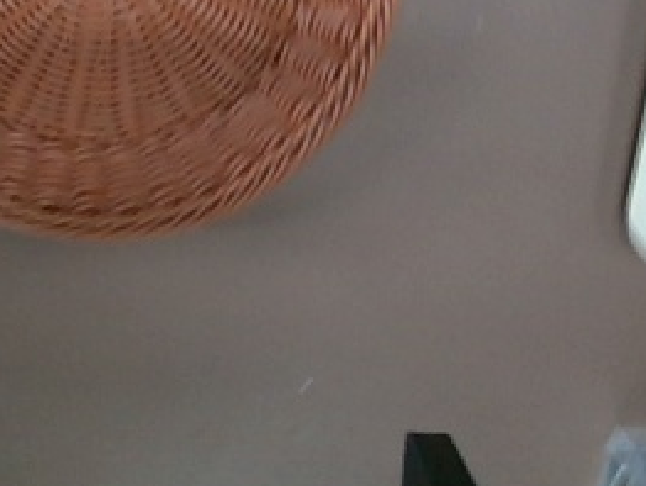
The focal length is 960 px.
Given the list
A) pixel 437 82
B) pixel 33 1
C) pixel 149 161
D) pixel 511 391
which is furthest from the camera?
pixel 511 391

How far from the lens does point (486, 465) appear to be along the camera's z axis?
2.082 feet

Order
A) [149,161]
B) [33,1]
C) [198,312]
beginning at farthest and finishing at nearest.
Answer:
[198,312], [149,161], [33,1]

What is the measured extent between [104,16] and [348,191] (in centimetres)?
16.9

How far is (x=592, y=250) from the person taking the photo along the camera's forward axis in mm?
584

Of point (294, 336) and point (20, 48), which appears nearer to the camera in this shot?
point (20, 48)

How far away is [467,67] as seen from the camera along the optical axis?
0.528 m

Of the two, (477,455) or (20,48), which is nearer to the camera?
(20,48)

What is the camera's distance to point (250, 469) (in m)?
0.611

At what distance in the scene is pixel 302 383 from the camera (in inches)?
23.29

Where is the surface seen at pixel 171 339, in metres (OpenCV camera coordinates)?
(-0.090, 0.056, 0.567)

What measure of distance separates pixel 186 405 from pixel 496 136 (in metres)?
0.242

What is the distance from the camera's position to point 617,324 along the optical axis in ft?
1.992

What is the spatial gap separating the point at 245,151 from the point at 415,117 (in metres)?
0.106

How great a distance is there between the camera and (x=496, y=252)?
0.576 m

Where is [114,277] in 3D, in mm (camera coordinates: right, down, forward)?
(-120, 20, 546)

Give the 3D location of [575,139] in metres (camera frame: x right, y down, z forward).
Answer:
(0.140, -0.059, 0.554)

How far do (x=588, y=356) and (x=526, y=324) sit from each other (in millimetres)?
46

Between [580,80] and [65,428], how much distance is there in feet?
1.188

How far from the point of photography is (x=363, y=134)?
0.534 m

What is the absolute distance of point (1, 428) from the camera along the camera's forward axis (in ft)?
1.884

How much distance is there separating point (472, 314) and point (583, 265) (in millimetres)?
70

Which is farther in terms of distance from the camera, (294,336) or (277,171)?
(294,336)
